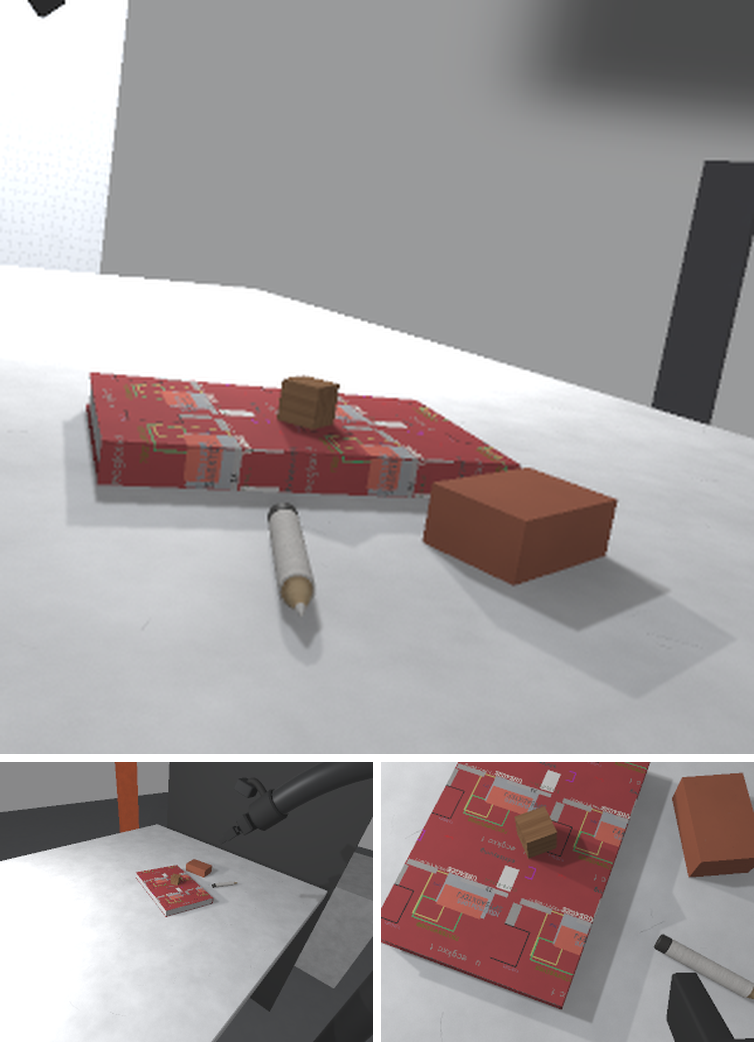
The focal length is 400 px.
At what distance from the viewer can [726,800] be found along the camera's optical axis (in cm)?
35.3

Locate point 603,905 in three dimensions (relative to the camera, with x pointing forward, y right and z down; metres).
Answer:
(0.345, 0.030, 0.003)

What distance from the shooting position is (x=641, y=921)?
0.342 meters

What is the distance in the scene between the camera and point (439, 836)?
337mm

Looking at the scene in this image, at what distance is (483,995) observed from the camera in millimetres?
313

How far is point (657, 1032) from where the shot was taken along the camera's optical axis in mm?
309

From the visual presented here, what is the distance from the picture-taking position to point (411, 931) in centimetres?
30.6

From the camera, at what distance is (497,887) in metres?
0.322

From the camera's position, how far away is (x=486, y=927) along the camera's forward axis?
310mm

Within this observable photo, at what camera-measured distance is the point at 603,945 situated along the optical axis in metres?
0.332

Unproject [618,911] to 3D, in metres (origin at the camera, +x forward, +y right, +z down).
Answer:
(0.344, 0.043, 0.009)
